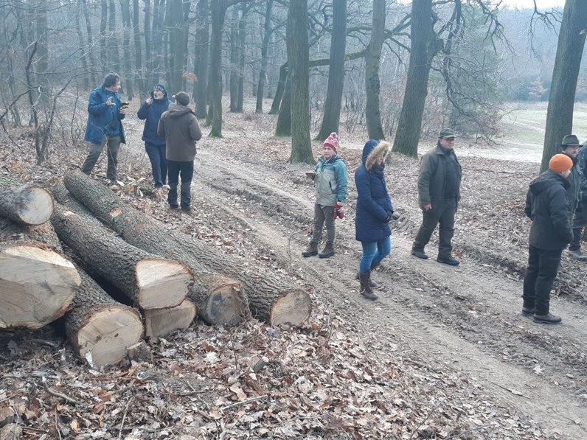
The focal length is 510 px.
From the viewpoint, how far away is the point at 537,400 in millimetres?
5305

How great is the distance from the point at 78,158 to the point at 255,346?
909cm

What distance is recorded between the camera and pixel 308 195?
12703 millimetres

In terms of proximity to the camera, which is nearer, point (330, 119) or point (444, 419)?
point (444, 419)

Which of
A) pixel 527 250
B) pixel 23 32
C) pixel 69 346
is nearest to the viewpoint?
pixel 69 346

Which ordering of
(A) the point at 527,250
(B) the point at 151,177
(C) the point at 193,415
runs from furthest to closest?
(B) the point at 151,177
(A) the point at 527,250
(C) the point at 193,415

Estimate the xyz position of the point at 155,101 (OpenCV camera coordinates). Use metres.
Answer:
(-2.84, -2.44, 10.43)

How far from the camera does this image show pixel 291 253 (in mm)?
9008

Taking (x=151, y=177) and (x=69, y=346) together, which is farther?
(x=151, y=177)

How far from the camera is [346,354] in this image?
5359 millimetres

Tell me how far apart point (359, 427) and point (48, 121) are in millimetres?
10055

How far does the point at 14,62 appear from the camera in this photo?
1552 centimetres

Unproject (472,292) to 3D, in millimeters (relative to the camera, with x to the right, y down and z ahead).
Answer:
(2726, 1102, 7730)

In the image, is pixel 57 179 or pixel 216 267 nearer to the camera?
pixel 216 267

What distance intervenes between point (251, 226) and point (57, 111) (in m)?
6.60

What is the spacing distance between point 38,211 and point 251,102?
38660 mm

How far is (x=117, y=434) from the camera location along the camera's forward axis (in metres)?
3.59

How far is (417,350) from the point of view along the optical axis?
6.14 meters

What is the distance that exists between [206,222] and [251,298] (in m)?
4.44

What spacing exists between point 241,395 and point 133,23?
128ft

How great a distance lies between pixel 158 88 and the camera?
410 inches

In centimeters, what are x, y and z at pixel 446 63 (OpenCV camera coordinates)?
(488, -498, 1616)

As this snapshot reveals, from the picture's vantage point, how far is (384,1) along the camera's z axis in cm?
1792
